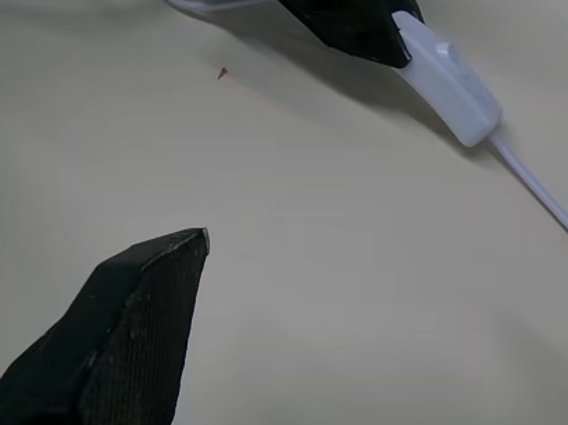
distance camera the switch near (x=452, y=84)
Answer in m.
0.195 metres

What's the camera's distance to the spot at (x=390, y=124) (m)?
0.219 metres

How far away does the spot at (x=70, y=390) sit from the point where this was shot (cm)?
6.0 centimetres

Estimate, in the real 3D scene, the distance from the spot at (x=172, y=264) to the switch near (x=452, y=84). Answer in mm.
143 millimetres

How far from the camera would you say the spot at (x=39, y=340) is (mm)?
69 millimetres

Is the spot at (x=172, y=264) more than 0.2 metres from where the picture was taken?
no

